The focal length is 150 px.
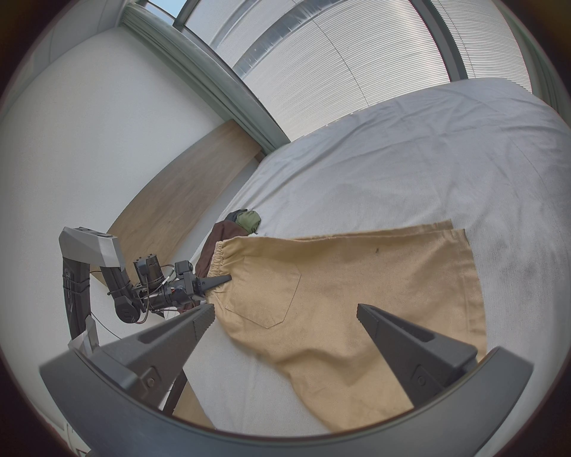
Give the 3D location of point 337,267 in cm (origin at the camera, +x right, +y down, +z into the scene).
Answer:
(8.6, 6.2, 24.0)

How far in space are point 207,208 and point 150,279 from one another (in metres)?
0.75

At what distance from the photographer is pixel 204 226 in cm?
93.4

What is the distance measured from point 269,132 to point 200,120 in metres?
0.59

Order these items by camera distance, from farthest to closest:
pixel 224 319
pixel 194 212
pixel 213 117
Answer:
1. pixel 213 117
2. pixel 194 212
3. pixel 224 319

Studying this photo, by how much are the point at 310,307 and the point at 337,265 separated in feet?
0.26

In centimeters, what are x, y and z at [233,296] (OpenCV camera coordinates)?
(-10.7, 14.1, 29.7)

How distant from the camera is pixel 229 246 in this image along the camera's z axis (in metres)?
0.35

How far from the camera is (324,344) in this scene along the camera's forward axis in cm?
16.4

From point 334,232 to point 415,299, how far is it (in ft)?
0.64

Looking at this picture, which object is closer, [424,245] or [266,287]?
[424,245]

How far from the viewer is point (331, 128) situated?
0.78 m

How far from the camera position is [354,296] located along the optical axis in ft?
0.64

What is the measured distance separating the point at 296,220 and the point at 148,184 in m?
0.91

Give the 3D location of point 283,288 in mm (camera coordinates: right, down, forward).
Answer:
(-3, 106, 264)

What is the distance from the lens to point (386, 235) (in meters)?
0.20

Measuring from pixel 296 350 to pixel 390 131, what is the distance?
0.63 metres

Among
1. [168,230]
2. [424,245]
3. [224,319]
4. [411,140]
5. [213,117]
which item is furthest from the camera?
[213,117]

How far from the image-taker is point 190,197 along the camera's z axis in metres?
0.88

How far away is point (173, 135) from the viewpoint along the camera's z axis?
854mm

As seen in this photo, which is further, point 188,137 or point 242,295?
point 188,137

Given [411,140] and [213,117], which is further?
[213,117]

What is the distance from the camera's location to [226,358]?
0.26m
